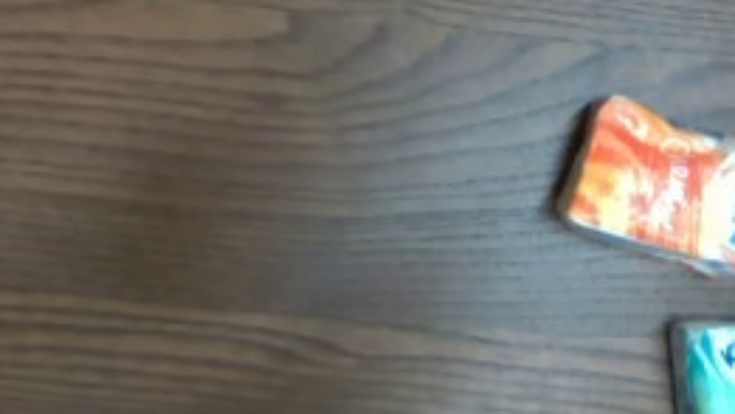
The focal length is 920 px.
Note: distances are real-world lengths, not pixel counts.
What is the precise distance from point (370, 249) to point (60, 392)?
13.4cm

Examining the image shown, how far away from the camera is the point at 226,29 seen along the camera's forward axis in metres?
0.376

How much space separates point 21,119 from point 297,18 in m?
0.118

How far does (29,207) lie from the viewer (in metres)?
0.375

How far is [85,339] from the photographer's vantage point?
0.373 meters

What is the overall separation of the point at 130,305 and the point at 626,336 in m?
0.199

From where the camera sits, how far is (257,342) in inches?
14.64

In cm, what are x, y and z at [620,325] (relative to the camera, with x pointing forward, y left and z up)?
(36.9, -10.4, -4.8)

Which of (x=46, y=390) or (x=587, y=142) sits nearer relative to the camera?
(x=587, y=142)

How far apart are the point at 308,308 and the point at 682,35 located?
0.629 ft

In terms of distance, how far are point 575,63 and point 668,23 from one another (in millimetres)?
43

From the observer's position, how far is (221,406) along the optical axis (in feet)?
1.218

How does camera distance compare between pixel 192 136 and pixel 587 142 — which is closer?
pixel 587 142

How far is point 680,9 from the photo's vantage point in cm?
37.3

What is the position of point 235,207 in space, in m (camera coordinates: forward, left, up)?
(0.374, 0.052, 0.000)

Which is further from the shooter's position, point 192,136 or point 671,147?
point 192,136

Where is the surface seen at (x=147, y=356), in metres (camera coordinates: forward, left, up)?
(0.373, 0.086, -0.059)

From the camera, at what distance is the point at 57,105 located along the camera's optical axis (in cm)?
37.6

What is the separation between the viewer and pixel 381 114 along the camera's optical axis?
1.226 feet

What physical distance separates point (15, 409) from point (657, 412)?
0.255m

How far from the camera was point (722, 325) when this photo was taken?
1.133 feet
